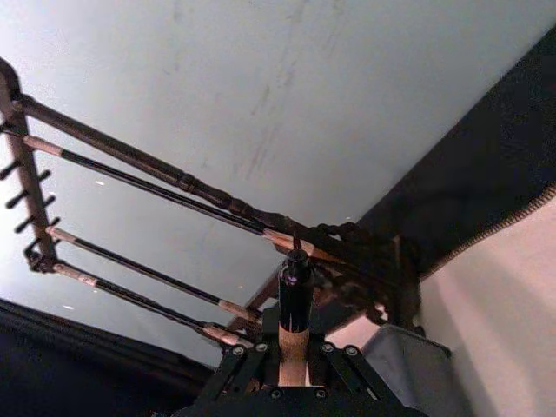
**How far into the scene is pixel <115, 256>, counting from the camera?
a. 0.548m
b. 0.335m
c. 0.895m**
b. 0.335m

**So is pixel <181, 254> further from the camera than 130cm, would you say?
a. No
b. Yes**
a. No

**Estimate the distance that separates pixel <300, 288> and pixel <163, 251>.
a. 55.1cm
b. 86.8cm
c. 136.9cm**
a. 55.1cm

